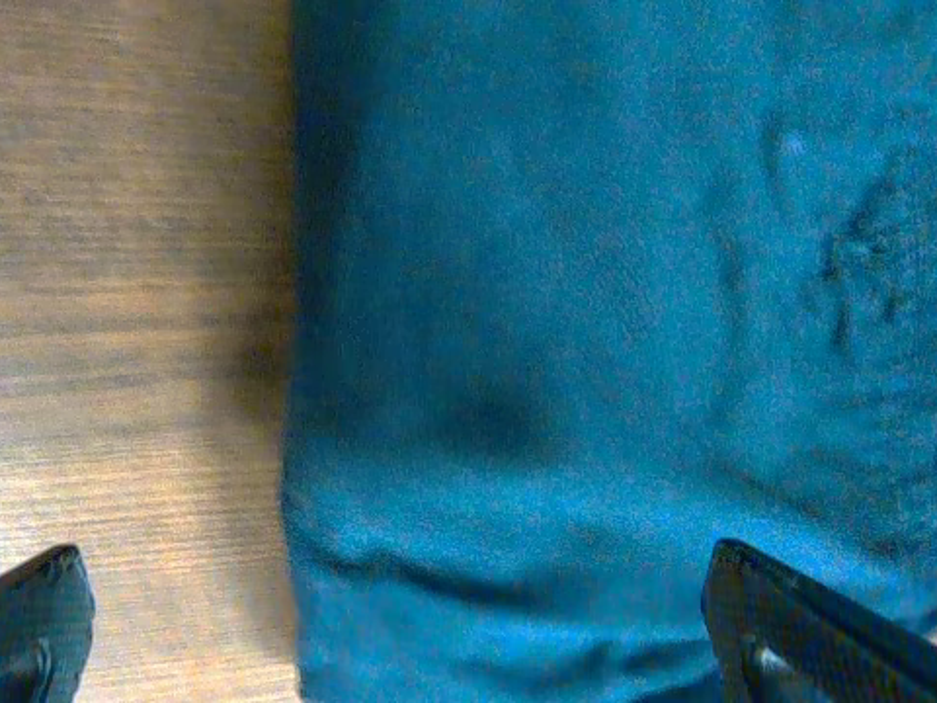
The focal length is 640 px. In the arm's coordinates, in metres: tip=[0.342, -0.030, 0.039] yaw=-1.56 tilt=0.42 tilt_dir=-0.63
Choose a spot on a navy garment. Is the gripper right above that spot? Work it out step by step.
Navy garment: pixel (662, 206)
Spot straight below the gripper: (342, 479)
Error right in the picture ≈ 0.079 m
Error up in the picture ≈ 0.062 m
Picture right, in the arm's axes = (cos(yaw), sin(yaw)) = (cos(-1.56), sin(-1.56)) = (0.011, -1.000)
Picture up, in the arm's axes = (-sin(yaw), cos(yaw)) = (1.000, 0.011)
Move = error right · picture right + error up · picture up = 0.079 · (0.011, -1.000) + 0.062 · (1.000, 0.011) = (0.063, -0.078) m
New position = tip + move = (0.342, -0.030) + (0.063, -0.078) = (0.405, -0.108) m
Distance to move = √(0.063² + (-0.078)²) = 0.100 m
Lined up (within 0.02 m)? 0.100 ≥ 0.02, so no
